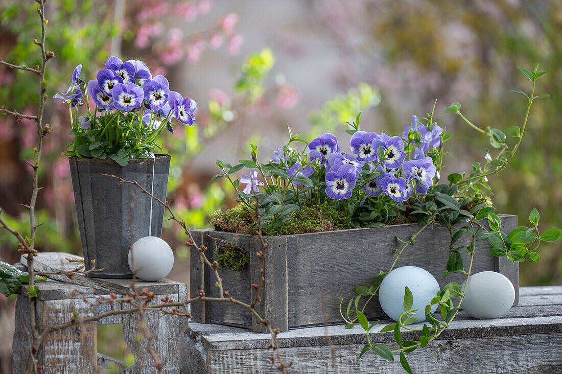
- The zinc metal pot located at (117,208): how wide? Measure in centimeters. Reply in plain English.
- From the image, the width of the zinc metal pot located at (117,208) is estimated at 10.0 centimeters.
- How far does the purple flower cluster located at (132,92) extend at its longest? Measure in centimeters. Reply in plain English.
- The overall length of the purple flower cluster located at (132,92) works out to 13.9 centimeters.
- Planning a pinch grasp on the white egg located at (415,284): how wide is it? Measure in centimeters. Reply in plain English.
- The width of the white egg located at (415,284) is 6.2 centimeters.
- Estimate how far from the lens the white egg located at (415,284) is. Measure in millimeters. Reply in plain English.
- The white egg located at (415,284) appears at a camera distance of 849 millimeters.
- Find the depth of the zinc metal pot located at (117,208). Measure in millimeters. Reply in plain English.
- In camera coordinates, the zinc metal pot located at (117,208) has a depth of 844 millimeters.
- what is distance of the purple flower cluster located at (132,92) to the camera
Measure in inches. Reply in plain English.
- From the lens, the purple flower cluster located at (132,92) is about 32.4 inches away.
